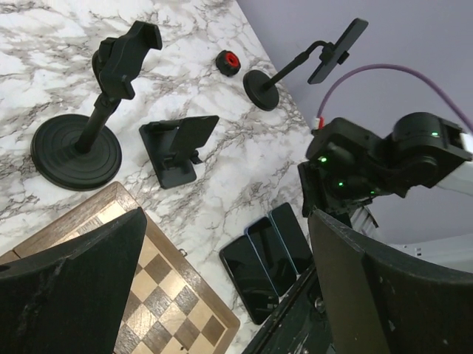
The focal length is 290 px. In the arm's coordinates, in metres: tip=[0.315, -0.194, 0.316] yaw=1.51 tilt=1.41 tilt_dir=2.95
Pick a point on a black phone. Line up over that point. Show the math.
Black phone: at (263, 236)
Spot straight below the gripper: (87, 284)
Gap right in the picture ≈ 0.292 m
Gap up in the picture ≈ 0.116 m
Picture right, in the arm's axes = (cos(yaw), sin(yaw)) = (cos(1.51), sin(1.51)) = (0.061, 0.998)
Picture up, in the arm's axes = (-sin(yaw), cos(yaw)) = (-0.998, 0.061)
Move = gap right × picture right + gap up × picture up = 0.292 × (0.061, 0.998) + 0.116 × (-0.998, 0.061) = (-0.098, 0.298) m
Goal = tip + move = (0.315, -0.194) + (-0.098, 0.298) = (0.217, 0.104) m
Distance to move = √((-0.098)² + 0.298²) = 0.314 m
Lined up to begin with (within 0.02 m)? 0.314 ≥ 0.02, so no
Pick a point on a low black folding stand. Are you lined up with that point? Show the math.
Low black folding stand: at (174, 147)
Spot straight below the gripper: (87, 284)
Gap right in the picture ≈ 0.061 m
Gap up in the picture ≈ 0.192 m
Picture right, in the arm's axes = (cos(yaw), sin(yaw)) = (cos(1.51), sin(1.51)) = (0.061, 0.998)
Picture up, in the arm's axes = (-sin(yaw), cos(yaw)) = (-0.998, 0.061)
Move = gap right × picture right + gap up × picture up = 0.061 × (0.061, 0.998) + 0.192 × (-0.998, 0.061) = (-0.188, 0.073) m
Goal = tip + move = (0.315, -0.194) + (-0.188, 0.073) = (0.127, -0.121) m
Distance to move = √((-0.188)² + 0.073²) = 0.202 m
Lined up (within 0.02 m)? 0.202 ≥ 0.02, so no
